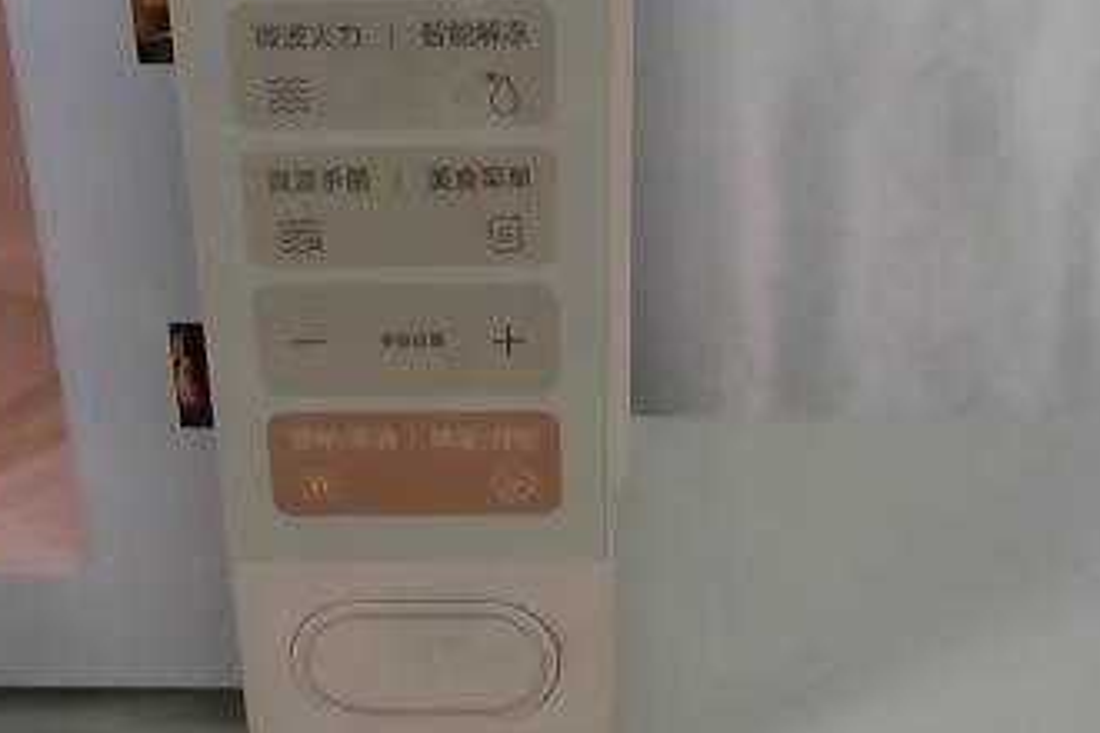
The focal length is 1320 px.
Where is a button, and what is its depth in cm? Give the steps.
Position in the image: (431, 664)
Endpoints: (295, 658), (558, 658)
Span in pixels = 558 - 295 = 263 px
True span: about 5.7 cm
Depth = focal length * true span / span in pixels = 1320 * 5.7 / 263 = 28.6 cm
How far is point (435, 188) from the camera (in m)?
0.244
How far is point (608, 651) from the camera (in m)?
0.281
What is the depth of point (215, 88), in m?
0.239
